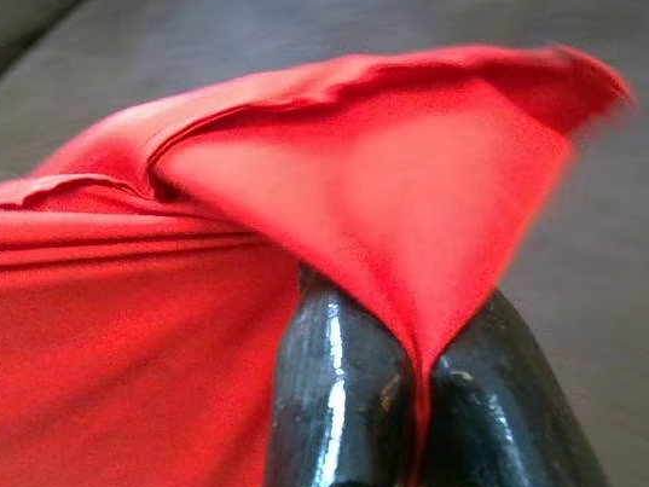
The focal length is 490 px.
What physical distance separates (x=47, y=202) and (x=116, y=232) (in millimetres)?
19

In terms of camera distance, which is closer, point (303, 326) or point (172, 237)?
point (303, 326)

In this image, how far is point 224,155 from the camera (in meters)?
0.086

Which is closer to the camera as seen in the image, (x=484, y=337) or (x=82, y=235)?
(x=484, y=337)

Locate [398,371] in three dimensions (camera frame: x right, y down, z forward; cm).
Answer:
(0.8, 1.4, 5.5)

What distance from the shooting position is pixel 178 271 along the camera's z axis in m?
0.102

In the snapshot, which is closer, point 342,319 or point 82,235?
point 342,319

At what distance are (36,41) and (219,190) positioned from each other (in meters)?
0.569

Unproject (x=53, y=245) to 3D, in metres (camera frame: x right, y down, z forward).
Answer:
(-0.054, 0.000, 0.097)

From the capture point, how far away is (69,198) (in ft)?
0.331

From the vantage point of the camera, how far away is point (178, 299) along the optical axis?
4.14 inches

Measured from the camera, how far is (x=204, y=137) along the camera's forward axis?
93mm

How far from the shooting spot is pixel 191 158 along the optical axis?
88 millimetres

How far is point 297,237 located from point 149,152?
1.64 inches

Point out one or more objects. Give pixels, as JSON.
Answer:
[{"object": "red cloth", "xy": [332, 191]}]

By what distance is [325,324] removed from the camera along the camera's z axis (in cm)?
5.9

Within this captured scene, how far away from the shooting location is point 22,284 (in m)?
0.099
